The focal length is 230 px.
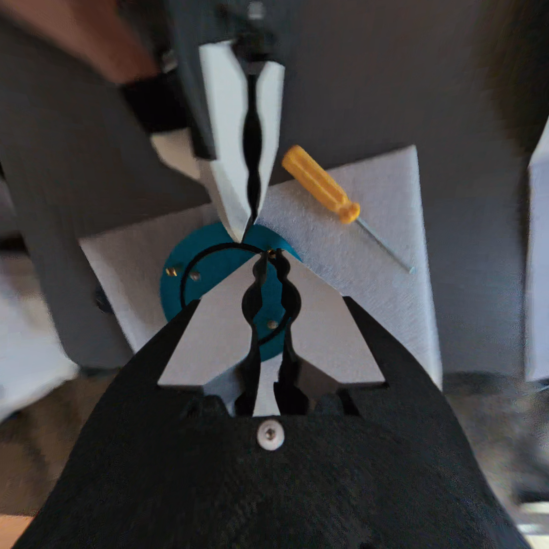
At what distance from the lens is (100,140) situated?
0.582ft

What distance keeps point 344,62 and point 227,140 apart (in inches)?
4.66

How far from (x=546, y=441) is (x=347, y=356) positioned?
185.1 cm

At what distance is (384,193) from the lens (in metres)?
0.181

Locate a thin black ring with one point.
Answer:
[214,249]

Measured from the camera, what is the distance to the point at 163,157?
0.464ft

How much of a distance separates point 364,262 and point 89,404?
60.06 inches

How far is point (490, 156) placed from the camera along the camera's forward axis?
17.5 cm

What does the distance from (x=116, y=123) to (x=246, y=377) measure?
0.210 meters

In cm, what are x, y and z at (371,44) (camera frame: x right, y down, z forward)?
(6.6, -15.7, 15.7)

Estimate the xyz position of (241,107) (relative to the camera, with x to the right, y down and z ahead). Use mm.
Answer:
(-17, -83, 114)

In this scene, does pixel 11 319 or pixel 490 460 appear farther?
pixel 490 460

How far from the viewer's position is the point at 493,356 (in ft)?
0.729

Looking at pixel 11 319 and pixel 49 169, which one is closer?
pixel 49 169

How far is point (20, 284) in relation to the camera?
0.254 m

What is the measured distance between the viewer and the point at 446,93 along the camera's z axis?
164 mm

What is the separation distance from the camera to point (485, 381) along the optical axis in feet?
1.346

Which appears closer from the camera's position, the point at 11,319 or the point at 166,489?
the point at 166,489
